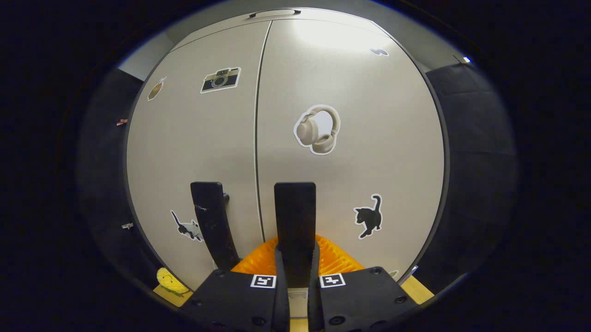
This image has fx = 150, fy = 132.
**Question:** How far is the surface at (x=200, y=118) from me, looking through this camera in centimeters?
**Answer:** Approx. 14.7 cm.

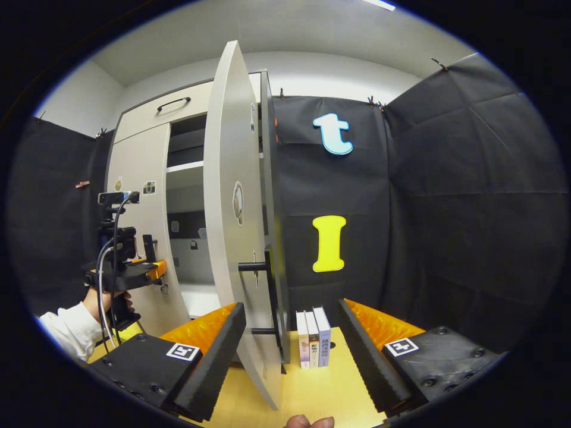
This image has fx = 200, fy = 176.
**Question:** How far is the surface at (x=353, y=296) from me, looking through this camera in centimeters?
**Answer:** Approx. 85.5 cm.

